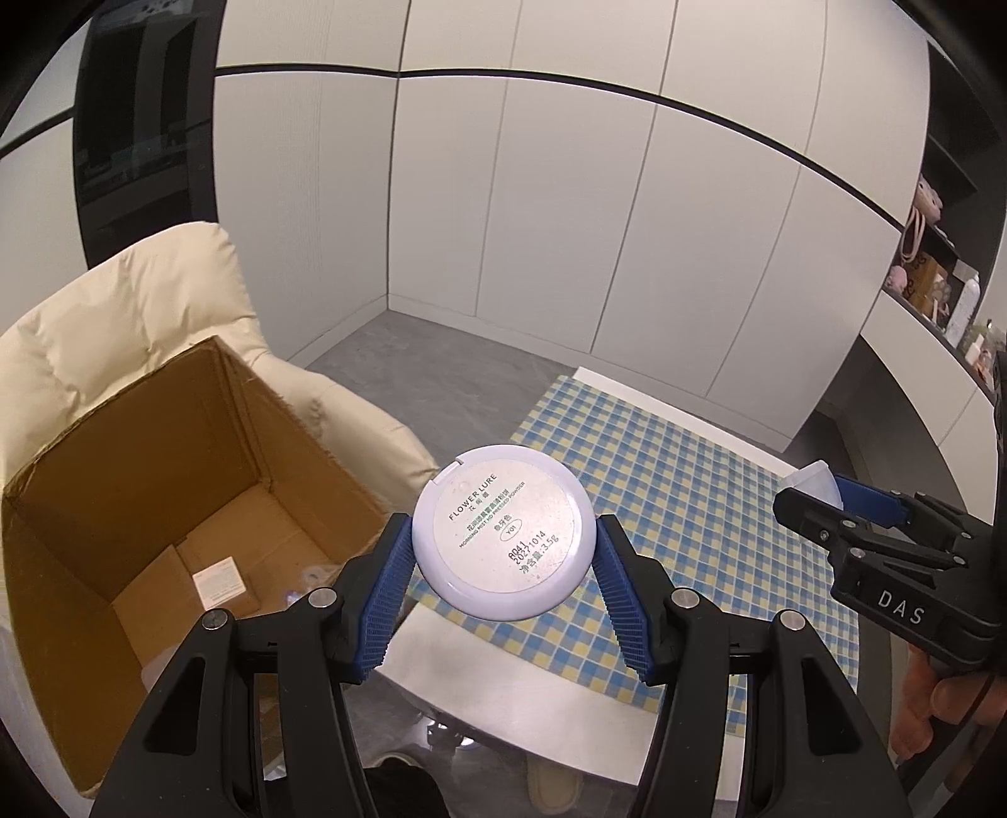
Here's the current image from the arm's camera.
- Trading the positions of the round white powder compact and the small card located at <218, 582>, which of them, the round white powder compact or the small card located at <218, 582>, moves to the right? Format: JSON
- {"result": "the small card"}
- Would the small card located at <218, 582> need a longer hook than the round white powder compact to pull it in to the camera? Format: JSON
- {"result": "yes"}
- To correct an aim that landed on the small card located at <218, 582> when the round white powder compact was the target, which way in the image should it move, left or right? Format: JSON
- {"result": "right"}
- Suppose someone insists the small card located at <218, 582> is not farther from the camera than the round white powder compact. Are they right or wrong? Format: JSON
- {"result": "wrong"}
